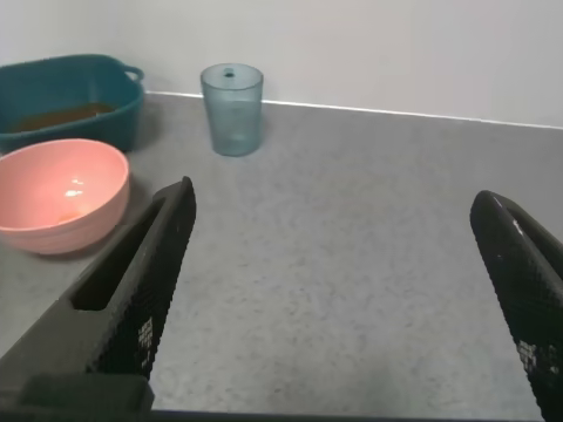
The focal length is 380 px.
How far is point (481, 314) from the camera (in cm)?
38.6
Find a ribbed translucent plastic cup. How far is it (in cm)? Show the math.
Position in the image: (230, 80)
Opposite edges: (231, 63), (231, 155)
Size in the image = 155 - 63 = 92 px
Actual size ~ 13.0 cm
Depth = focal length * actual size / size in the image = 380 * 13.0 / 92 = 53.7 cm
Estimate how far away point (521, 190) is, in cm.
54.8
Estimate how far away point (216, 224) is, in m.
0.457
